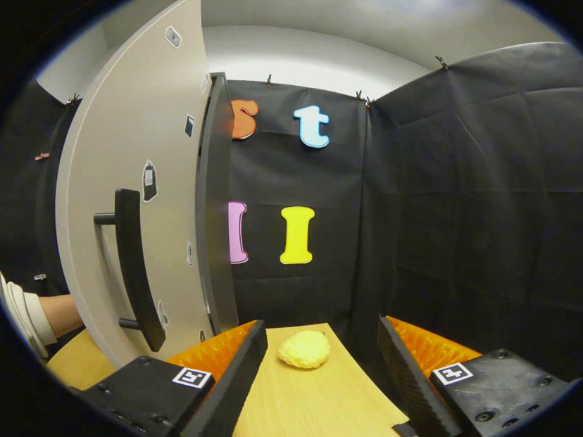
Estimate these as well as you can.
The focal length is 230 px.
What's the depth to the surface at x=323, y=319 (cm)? Approx. 116.1 cm
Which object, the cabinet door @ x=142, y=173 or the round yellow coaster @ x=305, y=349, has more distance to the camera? The round yellow coaster
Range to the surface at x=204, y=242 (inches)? Approx. 17.1 in
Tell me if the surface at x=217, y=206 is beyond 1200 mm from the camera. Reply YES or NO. NO
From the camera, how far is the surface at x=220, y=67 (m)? Approx. 0.926 m
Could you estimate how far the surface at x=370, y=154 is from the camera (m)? Approx. 1.081 m
